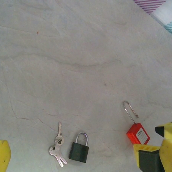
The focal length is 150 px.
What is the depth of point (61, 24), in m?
0.322
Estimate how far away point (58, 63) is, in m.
0.295
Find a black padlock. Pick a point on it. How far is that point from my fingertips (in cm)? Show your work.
Where the fingertips would meet: pixel (84, 147), depth ~ 9.3 cm
Black padlock: pixel (79, 149), depth ~ 25.9 cm
Forward = object depth - fingertip depth = 25.9 - 9.3 = 16.6 cm
Right of the fingertips ~ -0.9 cm
Down from the fingertips ~ 6.5 cm
Straight-line distance = sqrt(forward**2 + right**2 + down**2) = sqrt(16.6**2 + (-0.9)**2 + 6.5**2) = 17.8 cm
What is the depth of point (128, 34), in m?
0.442
